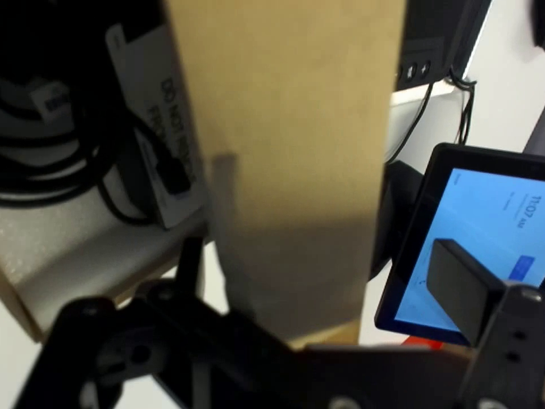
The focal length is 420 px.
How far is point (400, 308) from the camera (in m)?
0.494
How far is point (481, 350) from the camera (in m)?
0.088
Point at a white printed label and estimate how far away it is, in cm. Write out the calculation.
Pixel: (51, 100)
Endpoints: (37, 110), (68, 93)
Size in the image = sqrt((68 - 37)^2 + (110 - 93)^2) = 35 px
Physical size: about 1.5 cm
Depth = focal length * physical size / size in the image = 420 * 1.5 / 35 = 18.0 cm
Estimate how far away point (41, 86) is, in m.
0.179
